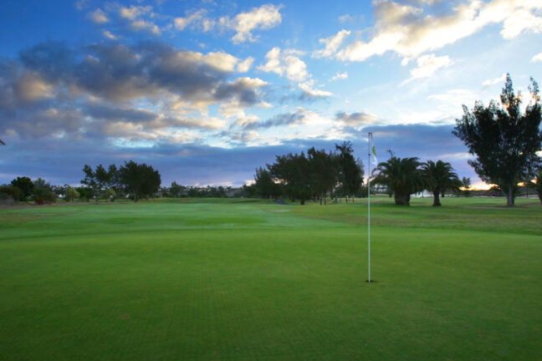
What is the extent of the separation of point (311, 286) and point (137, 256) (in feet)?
21.0

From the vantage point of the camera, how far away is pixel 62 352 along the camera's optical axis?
4677 millimetres

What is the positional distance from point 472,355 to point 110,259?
32.5 feet

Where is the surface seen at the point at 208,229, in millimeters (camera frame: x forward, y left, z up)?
(23223, 3599, -2807)

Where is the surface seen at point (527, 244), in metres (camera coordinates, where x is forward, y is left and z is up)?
(13.62, -9.15, -2.26)

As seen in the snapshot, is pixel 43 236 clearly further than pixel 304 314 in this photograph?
Yes

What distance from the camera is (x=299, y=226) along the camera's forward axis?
2682 centimetres

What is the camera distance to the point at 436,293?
6.92 metres

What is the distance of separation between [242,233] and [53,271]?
418 inches

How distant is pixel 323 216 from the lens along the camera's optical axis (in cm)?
3767

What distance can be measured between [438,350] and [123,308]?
4.60 metres

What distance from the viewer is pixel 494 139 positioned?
187ft

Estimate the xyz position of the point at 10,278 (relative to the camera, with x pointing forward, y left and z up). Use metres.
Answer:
(8.98, 5.70, -2.13)

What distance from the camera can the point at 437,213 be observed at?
125 feet

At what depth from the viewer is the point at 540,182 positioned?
62.2m

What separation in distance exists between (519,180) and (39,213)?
6643 cm

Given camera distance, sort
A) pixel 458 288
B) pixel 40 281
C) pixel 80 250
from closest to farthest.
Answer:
pixel 458 288
pixel 40 281
pixel 80 250

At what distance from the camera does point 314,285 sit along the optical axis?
7.71 m

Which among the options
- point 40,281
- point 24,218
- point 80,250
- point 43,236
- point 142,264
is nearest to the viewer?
point 40,281

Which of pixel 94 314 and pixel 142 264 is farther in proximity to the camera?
pixel 142 264

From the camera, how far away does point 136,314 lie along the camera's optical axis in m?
6.02

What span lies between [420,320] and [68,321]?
4948 mm
